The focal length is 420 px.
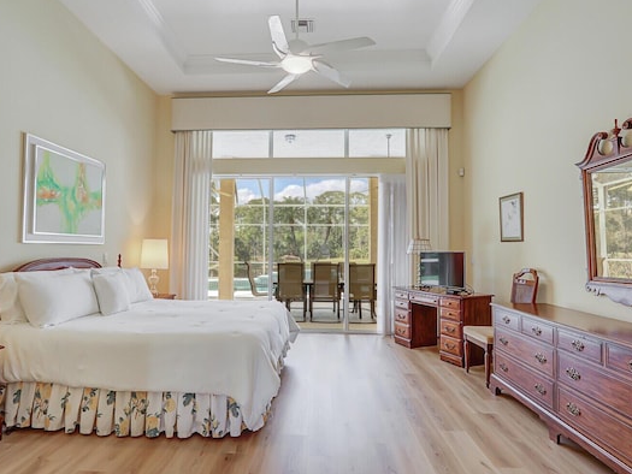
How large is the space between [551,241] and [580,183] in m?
0.60

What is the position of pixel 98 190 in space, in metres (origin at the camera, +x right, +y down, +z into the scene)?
(-2.33, -0.50, 4.31)

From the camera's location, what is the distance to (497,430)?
9.58 ft

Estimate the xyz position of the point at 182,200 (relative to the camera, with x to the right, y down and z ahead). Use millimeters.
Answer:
(-1907, -524, 5813)

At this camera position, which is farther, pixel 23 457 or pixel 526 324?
pixel 526 324

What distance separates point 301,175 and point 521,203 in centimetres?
299

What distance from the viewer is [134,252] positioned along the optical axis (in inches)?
205

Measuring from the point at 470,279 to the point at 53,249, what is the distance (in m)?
4.88

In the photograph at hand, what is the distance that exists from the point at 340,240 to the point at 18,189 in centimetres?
415

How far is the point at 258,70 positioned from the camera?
5114mm

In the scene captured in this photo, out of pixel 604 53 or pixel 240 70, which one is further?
pixel 240 70

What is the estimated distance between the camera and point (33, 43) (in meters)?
3.32

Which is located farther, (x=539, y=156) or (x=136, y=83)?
(x=136, y=83)

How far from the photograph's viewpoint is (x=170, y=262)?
19.1 feet

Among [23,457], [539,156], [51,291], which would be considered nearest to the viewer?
[23,457]

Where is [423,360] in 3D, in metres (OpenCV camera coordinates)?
(1.18, 1.37, 4.72)

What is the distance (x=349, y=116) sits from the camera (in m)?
5.76

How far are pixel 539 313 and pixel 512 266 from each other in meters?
1.41

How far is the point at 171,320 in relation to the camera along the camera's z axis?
127 inches

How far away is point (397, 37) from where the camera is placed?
4.89 metres

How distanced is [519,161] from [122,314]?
4052 millimetres

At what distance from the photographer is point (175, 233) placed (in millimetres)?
5818

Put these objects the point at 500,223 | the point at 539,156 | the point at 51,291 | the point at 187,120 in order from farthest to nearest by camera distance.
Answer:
the point at 187,120, the point at 500,223, the point at 539,156, the point at 51,291
